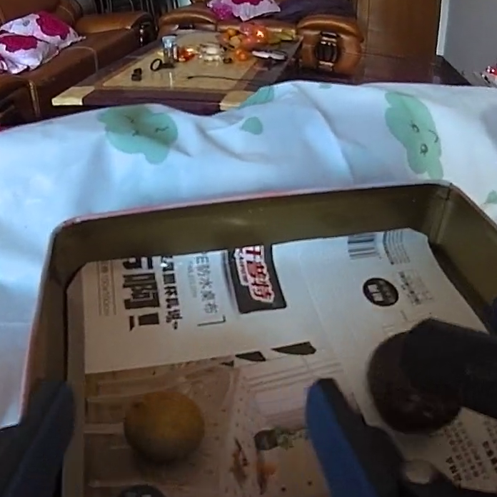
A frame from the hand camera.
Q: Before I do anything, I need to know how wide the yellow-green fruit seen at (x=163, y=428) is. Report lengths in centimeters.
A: ~2.8 cm
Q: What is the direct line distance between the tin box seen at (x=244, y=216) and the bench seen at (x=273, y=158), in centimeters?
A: ~4.7 cm
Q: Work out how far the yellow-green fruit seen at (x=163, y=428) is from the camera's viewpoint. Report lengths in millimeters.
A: ~139 mm
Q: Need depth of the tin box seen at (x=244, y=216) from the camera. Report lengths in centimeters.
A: ~19.8 cm
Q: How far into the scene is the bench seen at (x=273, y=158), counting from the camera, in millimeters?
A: ~223 mm
